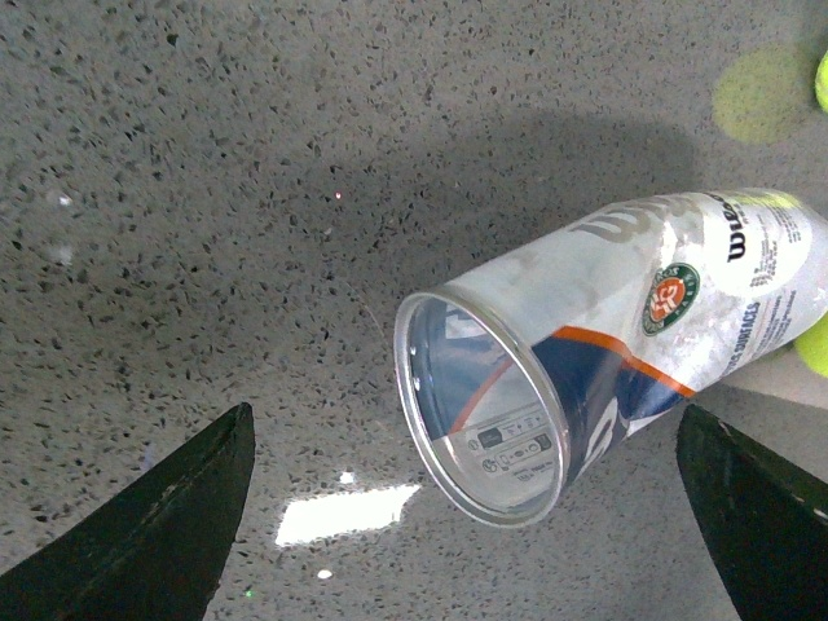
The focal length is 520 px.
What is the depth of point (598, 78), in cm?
23.3
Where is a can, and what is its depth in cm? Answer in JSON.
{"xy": [553, 349], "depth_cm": 12.8}
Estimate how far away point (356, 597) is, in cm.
18.9
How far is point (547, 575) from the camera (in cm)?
24.9
